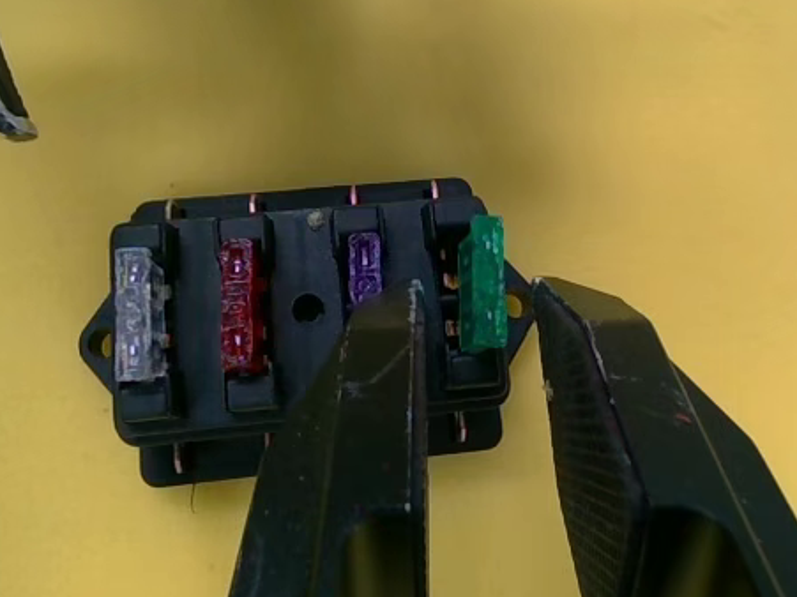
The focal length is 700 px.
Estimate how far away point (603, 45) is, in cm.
14.6
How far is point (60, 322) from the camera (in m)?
0.12
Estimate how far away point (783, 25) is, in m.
0.15
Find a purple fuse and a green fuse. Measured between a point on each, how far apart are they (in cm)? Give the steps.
Purple fuse: at (366, 276), depth: about 10.7 cm
Green fuse: at (483, 320), depth: about 10.3 cm
Offset across the image: about 1.9 cm
Depth offset = 10.7 - 10.3 = 0.4 cm
Distance = sqrt(offset across the image^2 + depth offset^2) = sqrt(1.9^2 + 0.4^2) = 1.9 cm
